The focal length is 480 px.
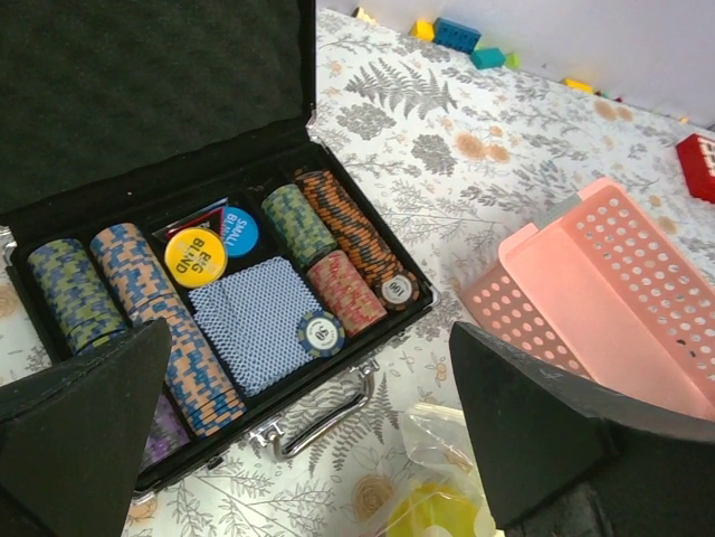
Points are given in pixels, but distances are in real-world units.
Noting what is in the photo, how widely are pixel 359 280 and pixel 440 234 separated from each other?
0.154 m

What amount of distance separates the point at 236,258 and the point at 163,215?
0.232 feet

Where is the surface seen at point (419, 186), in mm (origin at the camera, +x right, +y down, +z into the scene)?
(68, -92, 546)

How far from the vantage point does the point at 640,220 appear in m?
0.530

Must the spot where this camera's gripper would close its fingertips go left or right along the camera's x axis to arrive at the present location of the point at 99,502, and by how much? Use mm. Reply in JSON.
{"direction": "left", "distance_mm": 39}

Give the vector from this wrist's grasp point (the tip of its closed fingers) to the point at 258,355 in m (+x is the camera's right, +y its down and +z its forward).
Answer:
(-0.061, 0.047, 0.217)

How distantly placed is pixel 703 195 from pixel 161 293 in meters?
0.763

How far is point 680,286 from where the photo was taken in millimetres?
526

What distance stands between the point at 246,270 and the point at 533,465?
32.5 cm

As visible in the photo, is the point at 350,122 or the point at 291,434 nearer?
the point at 291,434

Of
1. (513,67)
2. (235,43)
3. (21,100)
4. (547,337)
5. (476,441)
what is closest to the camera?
(476,441)

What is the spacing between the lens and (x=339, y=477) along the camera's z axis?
373 millimetres

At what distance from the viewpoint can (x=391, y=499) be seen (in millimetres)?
381

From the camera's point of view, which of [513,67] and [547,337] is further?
[513,67]

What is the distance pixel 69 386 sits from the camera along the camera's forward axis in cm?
8.6

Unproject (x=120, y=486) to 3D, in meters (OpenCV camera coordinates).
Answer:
(-0.056, 0.051, 0.107)

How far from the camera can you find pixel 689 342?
54.4 cm

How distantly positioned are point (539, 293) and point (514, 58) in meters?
0.389

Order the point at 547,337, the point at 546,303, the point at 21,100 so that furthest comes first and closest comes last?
1. the point at 546,303
2. the point at 547,337
3. the point at 21,100

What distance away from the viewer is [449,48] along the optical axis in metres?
0.690

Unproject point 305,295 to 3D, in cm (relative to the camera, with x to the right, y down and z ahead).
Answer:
(-4.5, 2.3, 40.4)

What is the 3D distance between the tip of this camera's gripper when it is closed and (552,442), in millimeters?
79

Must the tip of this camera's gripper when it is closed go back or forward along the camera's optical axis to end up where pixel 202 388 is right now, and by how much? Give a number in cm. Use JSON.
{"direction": "forward", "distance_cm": 17.1}

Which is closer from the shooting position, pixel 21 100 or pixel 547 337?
pixel 21 100

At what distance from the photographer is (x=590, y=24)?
27.52 inches

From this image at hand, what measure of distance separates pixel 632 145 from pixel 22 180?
77.8cm

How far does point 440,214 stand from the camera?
0.539m
